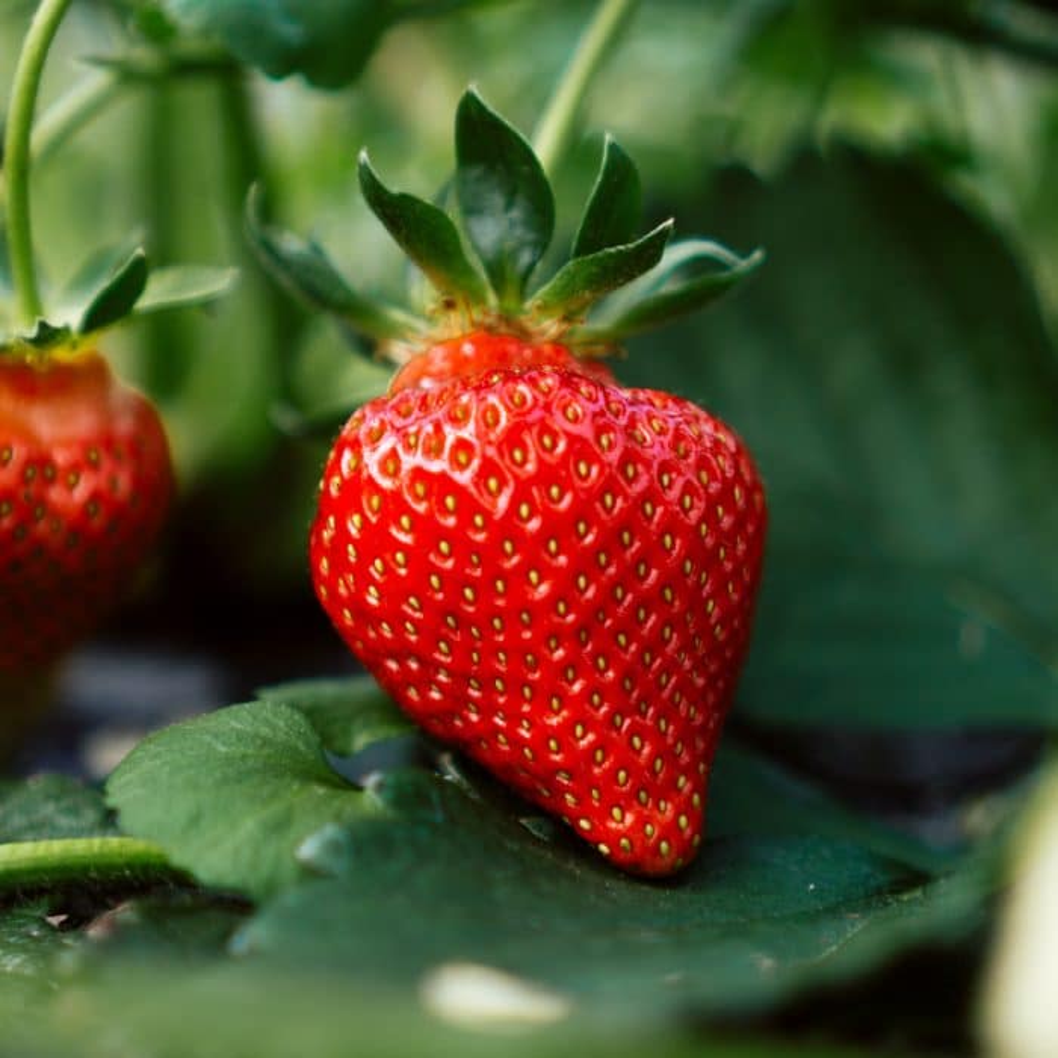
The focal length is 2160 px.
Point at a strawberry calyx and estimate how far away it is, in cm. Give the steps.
Location: (510, 253)
Edge pixels: (256, 248), (759, 262)
Span in the image = √((759 − 256)² + (262 − 248)²) = 503 px
Physical span ≈ 3.9 cm
Depth = focal length × physical span / span in the image = 2160 × 3.9 / 503 = 16.7 cm
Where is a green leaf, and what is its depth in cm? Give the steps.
Location: (514, 880)
Edge pixels: (115, 801), (974, 928)
Span in the image = √((974 − 115)² + (928 − 801)²) = 868 px
Physical span ≈ 5.5 cm
Depth = focal length × physical span / span in the image = 2160 × 5.5 / 868 = 13.7 cm
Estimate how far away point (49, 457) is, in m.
0.172
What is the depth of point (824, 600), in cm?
21.6
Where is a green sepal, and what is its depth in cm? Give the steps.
Location: (501, 197)
Edge pixels: (472, 89), (520, 303)
Span in the image = √((520 − 472)² + (303 − 89)²) = 219 px
Physical span ≈ 1.7 cm
Depth = focal length × physical span / span in the image = 2160 × 1.7 / 219 = 16.8 cm
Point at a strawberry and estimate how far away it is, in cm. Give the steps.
Location: (540, 504)
Edge pixels: (461, 105), (624, 866)
Span in the image = √((624 − 461)² + (866 − 105)²) = 778 px
Physical span ≈ 5.7 cm
Depth = focal length × physical span / span in the image = 2160 × 5.7 / 778 = 15.8 cm
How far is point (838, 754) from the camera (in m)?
0.223
